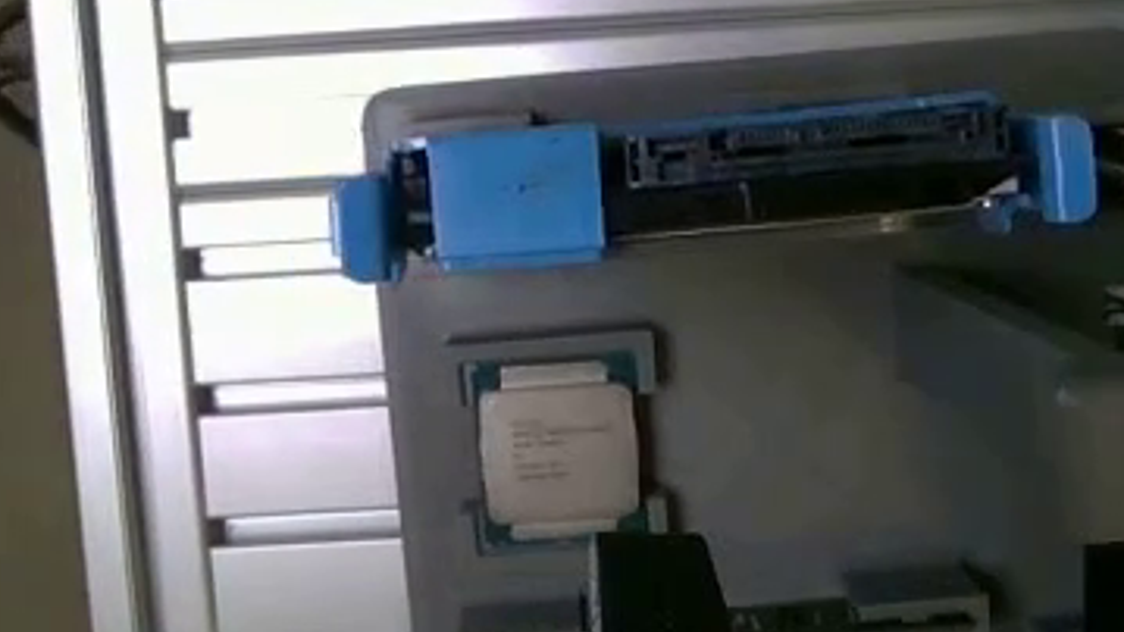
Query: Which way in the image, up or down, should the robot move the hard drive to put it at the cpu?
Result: Down
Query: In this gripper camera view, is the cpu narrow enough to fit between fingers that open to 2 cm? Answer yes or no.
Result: No
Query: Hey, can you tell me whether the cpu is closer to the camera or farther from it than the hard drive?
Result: Farther
